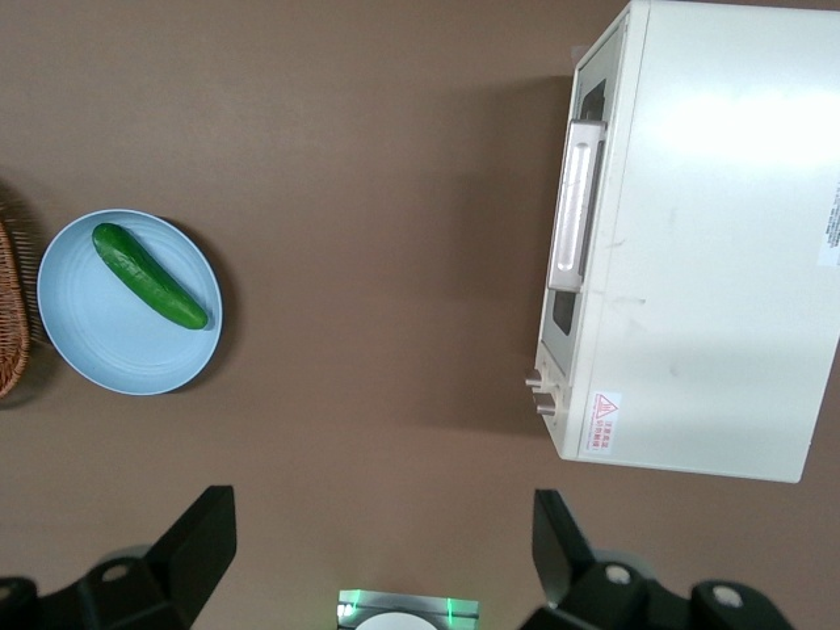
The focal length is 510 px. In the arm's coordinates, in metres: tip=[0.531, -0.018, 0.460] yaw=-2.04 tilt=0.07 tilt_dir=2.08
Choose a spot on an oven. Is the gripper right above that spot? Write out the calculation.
Oven: at (709, 236)
Where the gripper would land: (434, 287)
Gap right in the picture ≈ 0.215 m
Gap up in the picture ≈ 0.064 m
Picture right, in the arm's axes = (cos(yaw), sin(yaw)) = (cos(-2.04), sin(-2.04)) = (-0.452, -0.892)
Picture up, in the arm's axes = (-sin(yaw), cos(yaw)) = (0.892, -0.452)
Move = gap right × picture right + gap up × picture up = 0.215 × (-0.452, -0.892) + 0.064 × (0.892, -0.452) = (-0.040, -0.221) m
Goal = tip + move = (0.531, -0.018) + (-0.040, -0.221) = (0.491, -0.239) m
Length of the move = √((-0.040)² + (-0.221)²) = 0.225 m
Lined up (within 0.02 m)? 0.225 ≥ 0.02, so no
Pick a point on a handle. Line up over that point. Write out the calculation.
Handle: at (574, 197)
Where the gripper would land: (434, 287)
Gap right in the picture ≈ 0.116 m
Gap up in the picture ≈ 0.096 m
Picture right, in the arm's axes = (cos(yaw), sin(yaw)) = (cos(-2.04), sin(-2.04)) = (-0.452, -0.892)
Picture up, in the arm's axes = (-sin(yaw), cos(yaw)) = (0.892, -0.452)
Move = gap right × picture right + gap up × picture up = 0.116 × (-0.452, -0.892) + 0.096 × (0.892, -0.452) = (0.033, -0.147) m
Goal = tip + move = (0.531, -0.018) + (0.033, -0.147) = (0.564, -0.165) m
Length of the move = √(0.033² + (-0.147)²) = 0.151 m
Lined up to begin with (within 0.02 m)? 0.151 ≥ 0.02, so no
